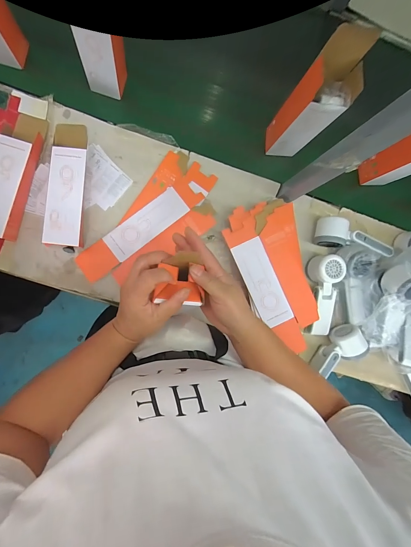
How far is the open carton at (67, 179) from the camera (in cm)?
51.2
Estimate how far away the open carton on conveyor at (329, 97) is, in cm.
47.3
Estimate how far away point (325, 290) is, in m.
0.538
